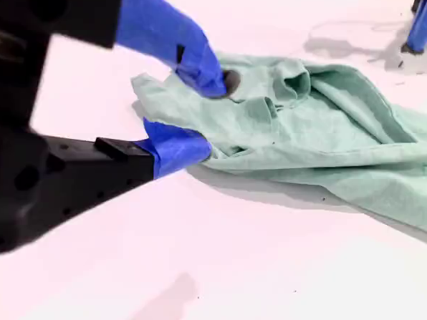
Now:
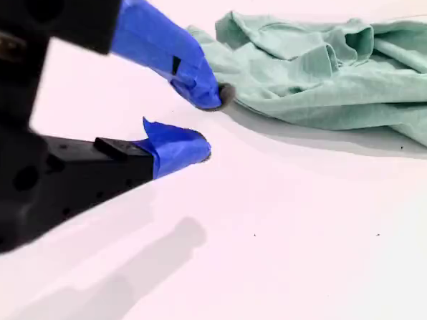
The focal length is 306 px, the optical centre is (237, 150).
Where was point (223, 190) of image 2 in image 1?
[174, 252]
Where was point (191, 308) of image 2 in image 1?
out of view
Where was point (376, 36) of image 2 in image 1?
[313, 75]
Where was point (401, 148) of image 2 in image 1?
[323, 200]
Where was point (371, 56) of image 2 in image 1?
[310, 93]
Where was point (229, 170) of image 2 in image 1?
[180, 230]
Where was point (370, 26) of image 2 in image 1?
[306, 70]
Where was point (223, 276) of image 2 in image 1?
out of view
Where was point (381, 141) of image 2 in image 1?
[309, 192]
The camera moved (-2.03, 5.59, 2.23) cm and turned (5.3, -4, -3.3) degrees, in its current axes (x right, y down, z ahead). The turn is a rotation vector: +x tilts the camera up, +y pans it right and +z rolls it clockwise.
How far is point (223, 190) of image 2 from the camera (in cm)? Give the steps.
Same point in image 1: (174, 252)
Lens distortion: too large to triangulate
Depth ≈ 14.5 cm
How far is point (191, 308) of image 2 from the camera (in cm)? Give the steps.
Same point in image 1: out of view, so can't triangulate
Depth ≈ 10.3 cm
